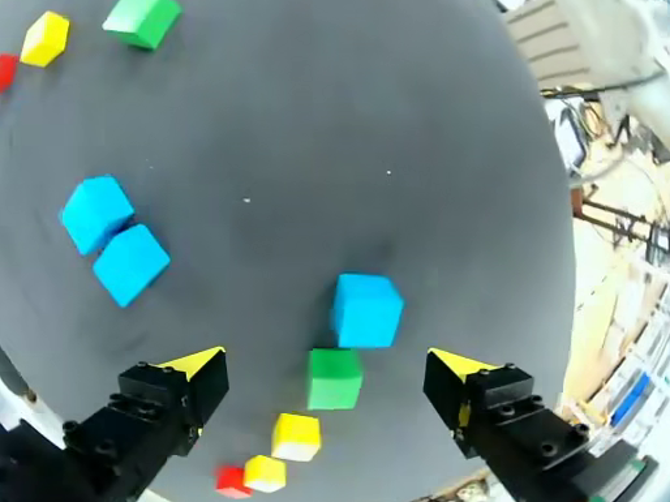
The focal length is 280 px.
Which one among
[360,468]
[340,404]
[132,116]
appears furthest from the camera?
[360,468]

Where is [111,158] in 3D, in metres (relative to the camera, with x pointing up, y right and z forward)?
(0.057, -0.135, 0.118)

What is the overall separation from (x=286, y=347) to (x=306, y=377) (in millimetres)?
30

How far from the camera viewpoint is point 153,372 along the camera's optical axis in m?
0.065

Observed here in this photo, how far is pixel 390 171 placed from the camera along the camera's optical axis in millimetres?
144

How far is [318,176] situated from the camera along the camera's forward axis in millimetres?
140

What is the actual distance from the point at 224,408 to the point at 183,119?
211 millimetres

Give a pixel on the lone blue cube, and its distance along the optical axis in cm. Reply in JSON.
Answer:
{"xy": [364, 309], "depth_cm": 13.4}

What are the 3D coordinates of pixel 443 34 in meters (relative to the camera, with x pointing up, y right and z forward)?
(0.134, 0.069, 0.121)

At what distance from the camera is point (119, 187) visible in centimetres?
12.3

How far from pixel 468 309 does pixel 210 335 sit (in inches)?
7.09

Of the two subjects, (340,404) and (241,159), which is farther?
(340,404)

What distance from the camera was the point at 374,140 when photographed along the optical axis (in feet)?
0.453

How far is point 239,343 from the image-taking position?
16.5 cm

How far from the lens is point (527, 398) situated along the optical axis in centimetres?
6.0

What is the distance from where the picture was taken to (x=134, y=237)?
11.9 centimetres

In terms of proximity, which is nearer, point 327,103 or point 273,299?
point 327,103

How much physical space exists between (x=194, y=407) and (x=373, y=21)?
0.201 metres
